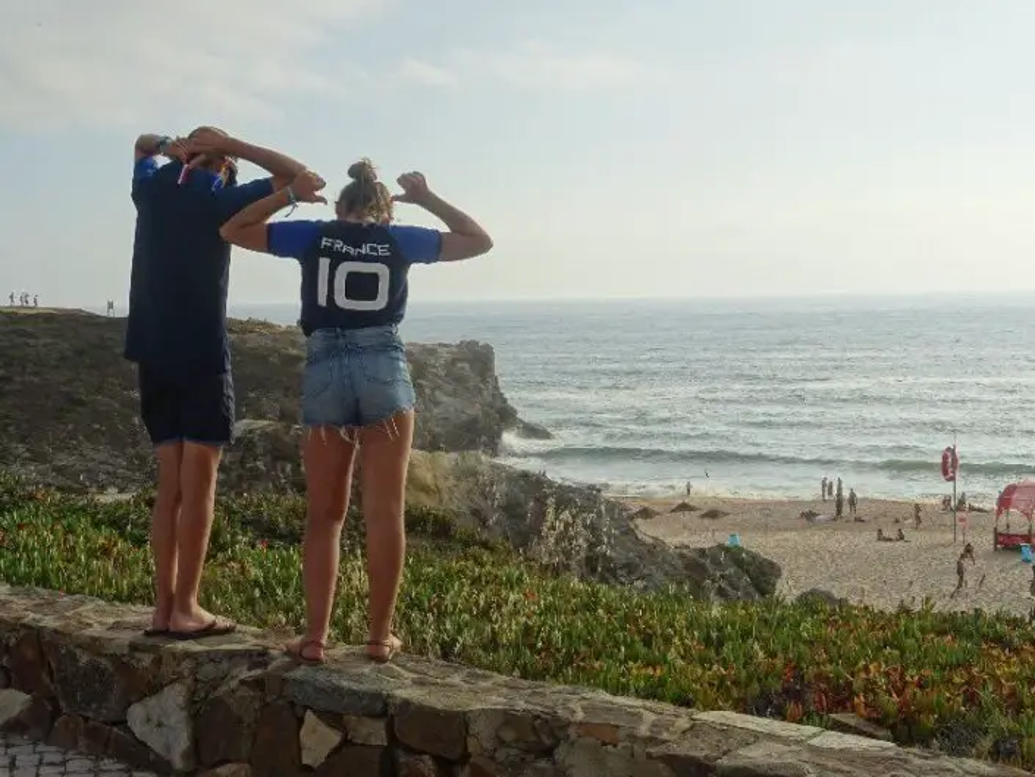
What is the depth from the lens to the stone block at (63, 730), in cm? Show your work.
Edge pixels: (50, 730), (82, 738)
True size parallel to the image plane ≈ 15.6 cm
Size in pixels = √((82 − 50)² + (738 − 730)²) = 33 px
Focal length ≈ 1120 px
Depth = focal length × true size / size in pixels = 1120 × 15.6 / 33 = 529.5 cm
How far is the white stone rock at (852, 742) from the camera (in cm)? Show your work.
Edge pixels: (809, 739), (896, 747)
True size parallel to the image plane ≈ 29.5 cm
Size in pixels = √((896 − 809)² + (747 − 739)²) = 87 px
Depth = focal length × true size / size in pixels = 1120 × 29.5 / 87 = 379.8 cm
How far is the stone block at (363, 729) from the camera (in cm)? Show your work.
Edge pixels: (346, 729), (387, 732)
True size parallel to the image plane ≈ 16.1 cm
Size in pixels = √((387 − 346)² + (732 − 729)²) = 41 px
Depth = focal length × true size / size in pixels = 1120 × 16.1 / 41 = 439.8 cm
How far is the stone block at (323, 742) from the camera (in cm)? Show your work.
Edge pixels: (328, 725), (301, 763)
True size parallel to the image plane ≈ 18.6 cm
Size in pixels = √((328 − 301)² + (763 − 725)²) = 47 px
Depth = focal length × true size / size in pixels = 1120 × 18.6 / 47 = 443.2 cm
